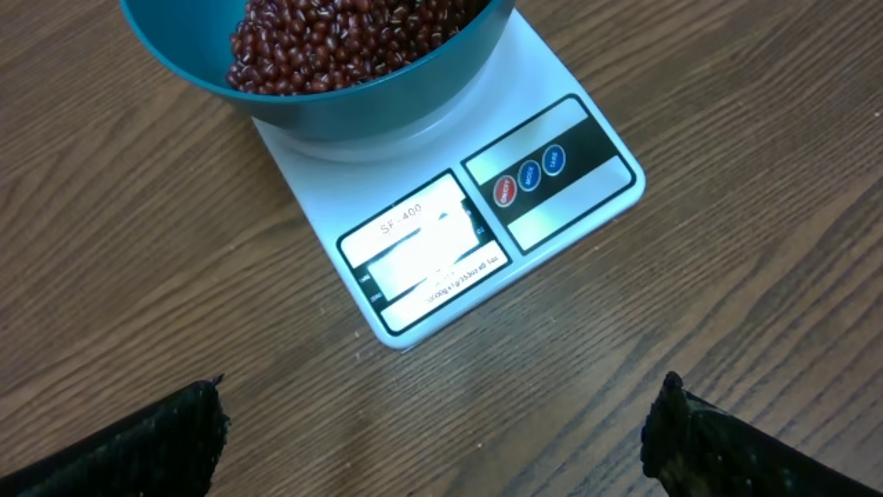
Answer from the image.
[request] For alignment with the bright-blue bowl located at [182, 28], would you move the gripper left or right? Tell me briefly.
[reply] Left!
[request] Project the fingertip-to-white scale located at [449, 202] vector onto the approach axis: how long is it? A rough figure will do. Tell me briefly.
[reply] Still 14cm.
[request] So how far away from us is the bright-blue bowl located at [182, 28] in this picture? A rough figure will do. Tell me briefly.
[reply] Somewhere near 19cm.
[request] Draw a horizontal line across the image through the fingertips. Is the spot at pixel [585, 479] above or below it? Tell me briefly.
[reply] In the image, the spot at pixel [585, 479] is below the fingertips.
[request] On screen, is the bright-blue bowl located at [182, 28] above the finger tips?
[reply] Yes.
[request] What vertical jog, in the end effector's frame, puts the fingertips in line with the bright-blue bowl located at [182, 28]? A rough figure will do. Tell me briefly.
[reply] Jog 7cm up.
